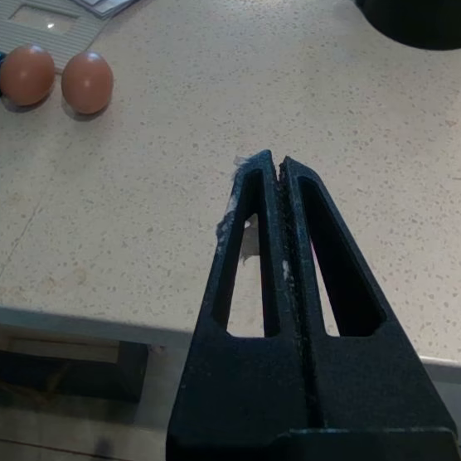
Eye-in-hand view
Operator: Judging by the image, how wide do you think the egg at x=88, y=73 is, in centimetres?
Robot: 4.3 cm.
